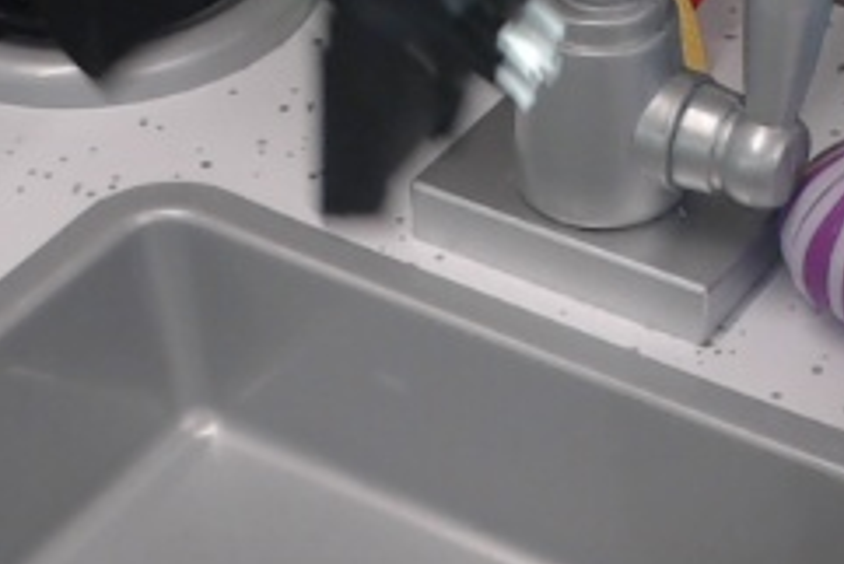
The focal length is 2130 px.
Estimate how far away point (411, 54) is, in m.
0.30
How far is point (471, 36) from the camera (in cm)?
29.8
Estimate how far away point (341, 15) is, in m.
0.29
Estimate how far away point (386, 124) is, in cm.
30.7
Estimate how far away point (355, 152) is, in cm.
31.7
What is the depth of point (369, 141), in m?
0.31
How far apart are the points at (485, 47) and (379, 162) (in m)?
0.03
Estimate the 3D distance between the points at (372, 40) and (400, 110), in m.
0.01
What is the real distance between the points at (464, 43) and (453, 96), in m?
0.03
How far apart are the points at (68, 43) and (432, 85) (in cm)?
7.0
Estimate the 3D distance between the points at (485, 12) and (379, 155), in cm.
2.9
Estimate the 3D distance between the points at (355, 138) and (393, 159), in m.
0.006
